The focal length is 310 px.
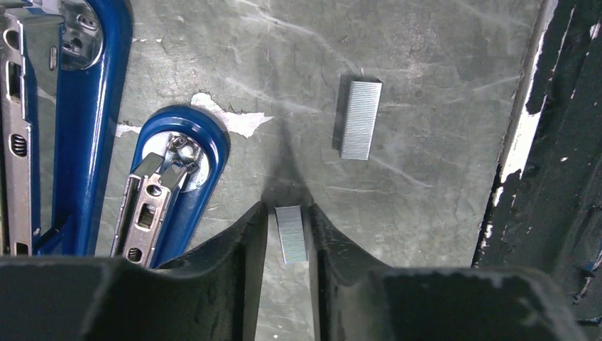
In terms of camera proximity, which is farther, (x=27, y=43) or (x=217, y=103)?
(x=217, y=103)

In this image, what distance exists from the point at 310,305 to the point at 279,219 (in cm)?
7.4

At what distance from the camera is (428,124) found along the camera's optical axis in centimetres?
13.1

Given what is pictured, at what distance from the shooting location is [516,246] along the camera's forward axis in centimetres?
16.3

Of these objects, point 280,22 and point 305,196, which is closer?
point 280,22

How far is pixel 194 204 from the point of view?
141mm

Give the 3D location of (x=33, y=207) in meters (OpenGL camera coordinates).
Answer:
(-0.106, -0.014, -0.120)

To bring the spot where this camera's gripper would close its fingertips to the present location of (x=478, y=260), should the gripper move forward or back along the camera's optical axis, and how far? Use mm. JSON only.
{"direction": "forward", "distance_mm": 20}

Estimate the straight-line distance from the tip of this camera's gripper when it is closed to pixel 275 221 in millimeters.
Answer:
12

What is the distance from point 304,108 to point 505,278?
0.104 metres

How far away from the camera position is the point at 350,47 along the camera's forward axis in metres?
0.116

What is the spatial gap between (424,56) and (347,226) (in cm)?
8.7

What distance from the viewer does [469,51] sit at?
11.7cm

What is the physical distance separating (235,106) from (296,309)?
5.14 inches

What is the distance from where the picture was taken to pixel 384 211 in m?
0.153

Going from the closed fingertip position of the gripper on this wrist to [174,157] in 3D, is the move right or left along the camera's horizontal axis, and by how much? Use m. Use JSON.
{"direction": "left", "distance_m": 0.045}

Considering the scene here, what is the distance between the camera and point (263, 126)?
0.131 meters

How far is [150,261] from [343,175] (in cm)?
9.3

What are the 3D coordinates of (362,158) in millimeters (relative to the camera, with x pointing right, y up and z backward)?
(27, 6, -132)

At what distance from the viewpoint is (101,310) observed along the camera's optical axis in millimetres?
31

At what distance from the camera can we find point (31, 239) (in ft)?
0.417

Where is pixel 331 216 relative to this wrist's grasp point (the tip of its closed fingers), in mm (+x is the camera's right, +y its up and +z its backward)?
(22, -5, -6)

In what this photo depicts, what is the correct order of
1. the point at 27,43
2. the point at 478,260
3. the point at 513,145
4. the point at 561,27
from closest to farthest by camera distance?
the point at 27,43
the point at 561,27
the point at 513,145
the point at 478,260

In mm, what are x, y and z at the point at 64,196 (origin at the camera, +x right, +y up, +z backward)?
(-105, -11, -135)

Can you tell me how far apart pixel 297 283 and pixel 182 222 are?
0.075 meters

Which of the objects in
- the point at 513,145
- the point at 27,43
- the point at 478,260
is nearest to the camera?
the point at 27,43
